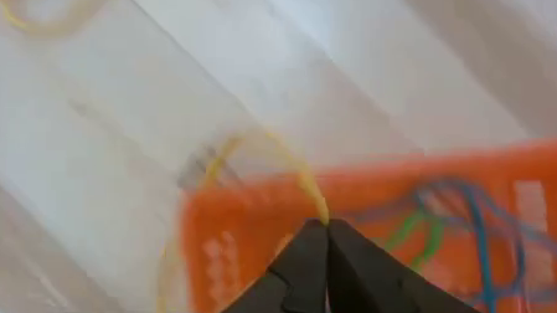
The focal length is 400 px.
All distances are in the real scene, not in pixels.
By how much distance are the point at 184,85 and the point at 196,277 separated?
0.275 feet

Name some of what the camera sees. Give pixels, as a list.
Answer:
- yellow rubber band [259, 152]

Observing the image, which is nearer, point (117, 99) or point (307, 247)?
point (307, 247)

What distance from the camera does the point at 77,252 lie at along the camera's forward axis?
0.566ft

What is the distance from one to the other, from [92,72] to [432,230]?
0.167 m

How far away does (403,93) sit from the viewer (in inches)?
7.24

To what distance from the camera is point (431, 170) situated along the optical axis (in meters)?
0.184

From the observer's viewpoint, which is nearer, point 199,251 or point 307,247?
point 307,247

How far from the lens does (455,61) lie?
0.610 feet

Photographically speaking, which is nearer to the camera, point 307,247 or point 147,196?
point 307,247

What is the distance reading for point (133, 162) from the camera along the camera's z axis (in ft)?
0.575

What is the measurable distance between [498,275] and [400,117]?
88 mm

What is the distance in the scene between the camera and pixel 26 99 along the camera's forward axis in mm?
173

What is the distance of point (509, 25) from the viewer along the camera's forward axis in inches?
7.41

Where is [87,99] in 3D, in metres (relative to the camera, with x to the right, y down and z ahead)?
(-0.082, -0.024, 0.175)

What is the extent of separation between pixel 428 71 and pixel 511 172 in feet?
0.203

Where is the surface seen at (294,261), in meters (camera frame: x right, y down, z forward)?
(0.003, 0.020, 0.078)

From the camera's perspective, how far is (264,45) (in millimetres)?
181
